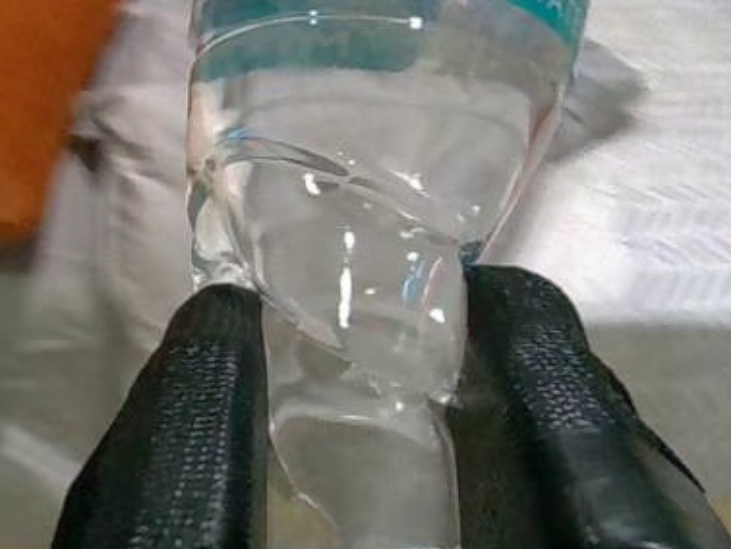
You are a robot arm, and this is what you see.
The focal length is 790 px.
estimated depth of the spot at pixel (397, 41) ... 3.5 inches.
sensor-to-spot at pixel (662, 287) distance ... 22.8 inches.
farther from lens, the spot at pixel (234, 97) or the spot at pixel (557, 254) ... The spot at pixel (557, 254).
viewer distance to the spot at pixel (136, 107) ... 21.6 inches.
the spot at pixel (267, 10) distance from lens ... 3.7 inches.
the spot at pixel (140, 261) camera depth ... 19.8 inches.
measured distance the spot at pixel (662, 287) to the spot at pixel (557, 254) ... 3.0 inches.
